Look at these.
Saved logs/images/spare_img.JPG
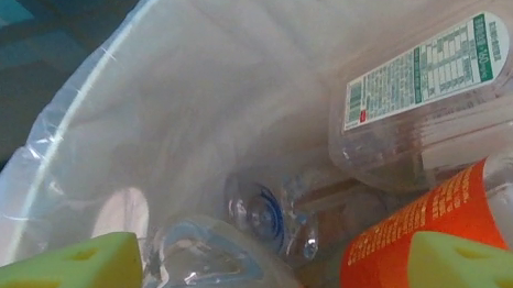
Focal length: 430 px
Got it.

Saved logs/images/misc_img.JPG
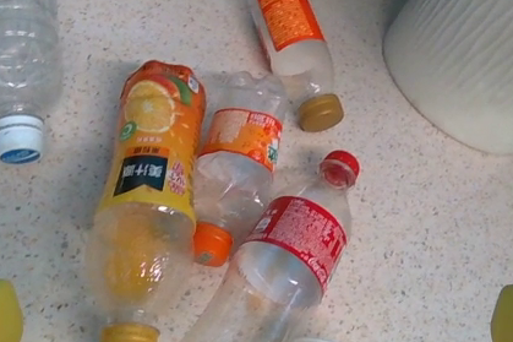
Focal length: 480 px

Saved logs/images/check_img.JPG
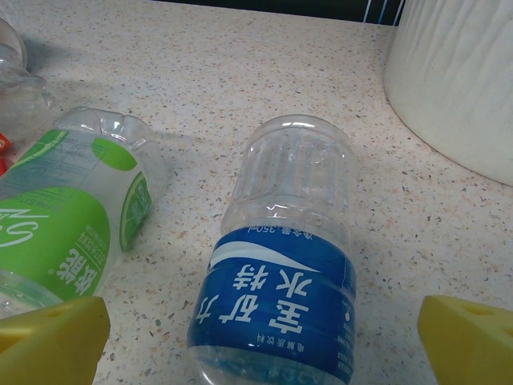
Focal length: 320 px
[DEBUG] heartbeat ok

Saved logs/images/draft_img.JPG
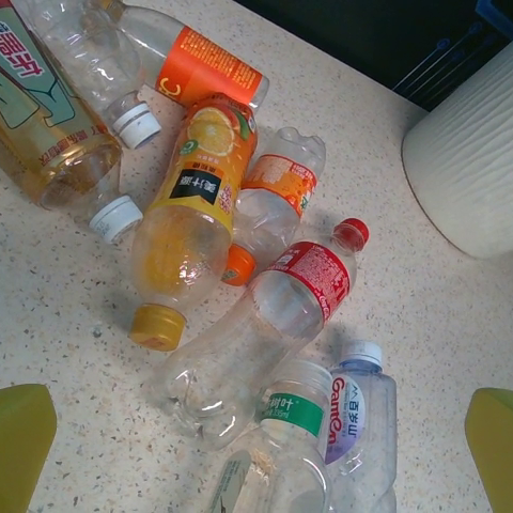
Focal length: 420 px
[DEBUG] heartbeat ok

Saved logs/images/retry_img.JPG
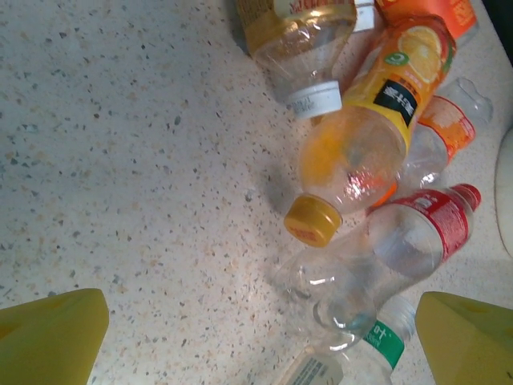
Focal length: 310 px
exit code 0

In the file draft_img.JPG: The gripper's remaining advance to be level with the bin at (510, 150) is 14.5 inches.
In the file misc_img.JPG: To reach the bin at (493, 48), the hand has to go right.
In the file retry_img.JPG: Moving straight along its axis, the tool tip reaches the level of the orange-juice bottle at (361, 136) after 4.5 inches.
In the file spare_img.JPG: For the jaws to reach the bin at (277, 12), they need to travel 0.1 inches to the right, 1.1 inches up and 3.7 inches forward.
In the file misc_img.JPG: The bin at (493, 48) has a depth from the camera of 17.3 inches.
